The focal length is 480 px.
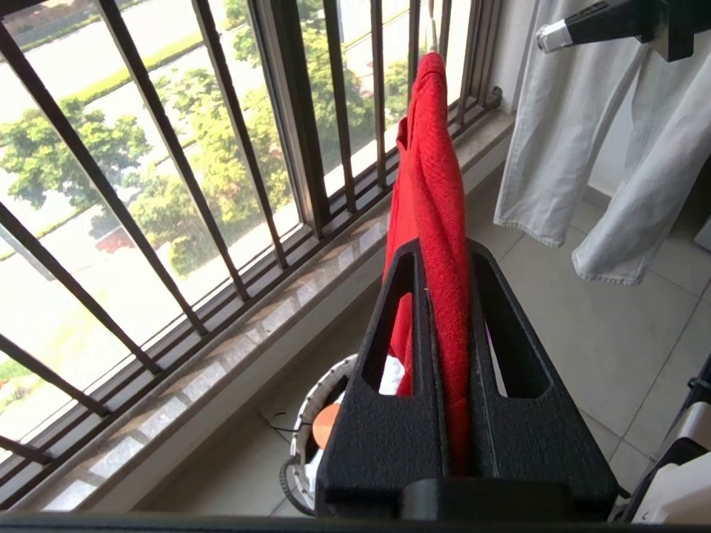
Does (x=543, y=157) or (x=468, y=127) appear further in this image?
(x=468, y=127)

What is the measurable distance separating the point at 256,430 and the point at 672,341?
1.215m

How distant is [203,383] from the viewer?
1.144m

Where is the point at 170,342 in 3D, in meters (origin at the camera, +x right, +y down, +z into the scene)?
(-0.409, 0.173, 1.135)

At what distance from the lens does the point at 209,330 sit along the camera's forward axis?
116.4cm

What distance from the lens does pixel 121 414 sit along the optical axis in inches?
42.54

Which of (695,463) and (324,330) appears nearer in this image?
(695,463)

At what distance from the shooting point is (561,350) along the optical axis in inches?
53.72

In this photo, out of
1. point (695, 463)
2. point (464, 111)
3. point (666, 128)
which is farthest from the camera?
point (464, 111)

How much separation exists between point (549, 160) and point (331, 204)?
1.859ft

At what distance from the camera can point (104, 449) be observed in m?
1.071

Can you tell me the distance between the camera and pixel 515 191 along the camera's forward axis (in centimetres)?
106.3

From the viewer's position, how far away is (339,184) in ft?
4.255

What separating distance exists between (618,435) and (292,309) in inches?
36.10

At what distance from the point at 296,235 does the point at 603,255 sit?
0.740m

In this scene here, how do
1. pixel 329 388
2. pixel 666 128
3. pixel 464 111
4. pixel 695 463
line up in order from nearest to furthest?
pixel 695 463, pixel 666 128, pixel 329 388, pixel 464 111

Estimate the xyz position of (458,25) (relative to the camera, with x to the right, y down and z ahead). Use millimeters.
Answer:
(281, -643, 1283)

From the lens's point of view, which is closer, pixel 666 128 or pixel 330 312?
pixel 666 128

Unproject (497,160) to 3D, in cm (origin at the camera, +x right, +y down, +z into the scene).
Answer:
(48.9, -35.9, 161.4)

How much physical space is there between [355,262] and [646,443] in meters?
0.904

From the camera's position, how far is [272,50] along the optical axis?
2.839ft

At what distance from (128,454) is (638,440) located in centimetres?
123.1

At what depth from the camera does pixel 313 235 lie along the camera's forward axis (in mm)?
1295
